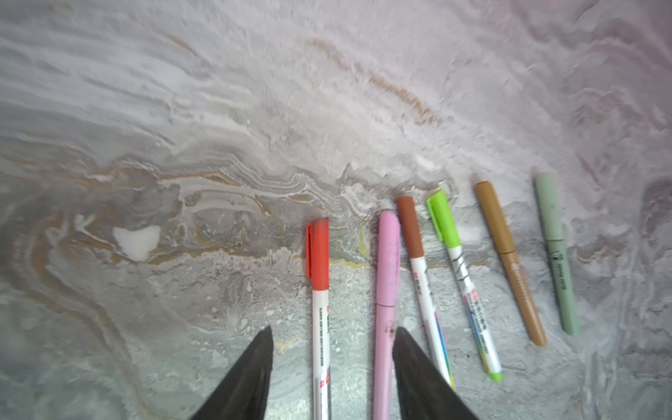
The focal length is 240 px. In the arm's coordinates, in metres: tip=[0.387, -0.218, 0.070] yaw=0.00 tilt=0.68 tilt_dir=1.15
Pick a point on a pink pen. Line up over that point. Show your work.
Pink pen: pixel (388, 235)
Where the gripper would land: (304, 304)
Gap right in the image ≈ 0.055 m
Gap up in the image ≈ 0.040 m
Image right, in the arm's axes = (cos(yaw), sin(yaw)) = (cos(0.00), sin(0.00)) = (1.000, 0.000)
Image up, in the arm's axes = (-sin(yaw), cos(yaw)) = (0.000, 1.000)
Move = gap right · image right + gap up · image up = 0.055 · (1.000, 0.000) + 0.040 · (0.000, 1.000) = (0.055, 0.040) m
Target = tip + move = (0.387, -0.218) + (0.055, 0.040) = (0.442, -0.178) m
Length of the move = √(0.055² + 0.040²) = 0.068 m
Lined up before the move (within 0.02 m)? 0.068 ≥ 0.02, so no
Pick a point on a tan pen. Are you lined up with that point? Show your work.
Tan pen: pixel (486, 194)
Where the gripper would land: (304, 304)
Gap right in the image ≈ 0.148 m
Gap up in the image ≈ 0.071 m
Image right, in the arm's axes = (cos(yaw), sin(yaw)) = (cos(0.00), sin(0.00)) = (1.000, 0.000)
Image up, in the arm's axes = (-sin(yaw), cos(yaw)) = (0.000, 1.000)
Move = gap right · image right + gap up · image up = 0.148 · (1.000, 0.000) + 0.071 · (0.000, 1.000) = (0.148, 0.071) m
Target = tip + move = (0.387, -0.218) + (0.148, 0.071) = (0.535, -0.147) m
Length of the move = √(0.148² + 0.071²) = 0.164 m
Lined up (within 0.02 m)? 0.164 ≥ 0.02, so no
